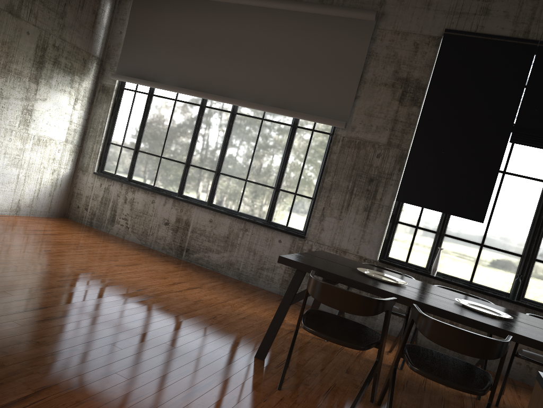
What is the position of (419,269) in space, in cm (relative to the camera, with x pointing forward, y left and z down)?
(675, -212, 72)

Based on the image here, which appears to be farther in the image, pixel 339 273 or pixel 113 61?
pixel 113 61

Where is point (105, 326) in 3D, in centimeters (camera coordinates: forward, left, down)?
(423, 149, 97)

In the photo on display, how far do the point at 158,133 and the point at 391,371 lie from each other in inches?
239

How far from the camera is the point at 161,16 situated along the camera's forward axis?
8.29m

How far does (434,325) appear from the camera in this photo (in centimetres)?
344

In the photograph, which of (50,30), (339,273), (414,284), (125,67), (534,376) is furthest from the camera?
(125,67)

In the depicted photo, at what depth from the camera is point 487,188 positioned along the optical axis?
6.43m

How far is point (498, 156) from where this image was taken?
639cm

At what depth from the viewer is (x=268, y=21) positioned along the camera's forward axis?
756 centimetres

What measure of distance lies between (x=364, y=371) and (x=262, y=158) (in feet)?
12.9

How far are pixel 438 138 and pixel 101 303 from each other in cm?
494

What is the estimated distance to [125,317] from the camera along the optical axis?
15.1 ft

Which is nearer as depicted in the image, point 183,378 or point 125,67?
point 183,378

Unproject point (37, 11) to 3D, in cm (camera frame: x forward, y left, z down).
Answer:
(728, 363, -321)

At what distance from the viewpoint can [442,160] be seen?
6643 millimetres

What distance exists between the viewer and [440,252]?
6589 mm

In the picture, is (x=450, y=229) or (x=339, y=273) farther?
(x=450, y=229)

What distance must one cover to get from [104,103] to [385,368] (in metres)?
6.79

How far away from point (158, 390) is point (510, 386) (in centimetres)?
462

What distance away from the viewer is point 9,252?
5.73 m

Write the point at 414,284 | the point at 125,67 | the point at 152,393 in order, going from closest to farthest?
1. the point at 152,393
2. the point at 414,284
3. the point at 125,67

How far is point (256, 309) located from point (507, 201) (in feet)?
12.2
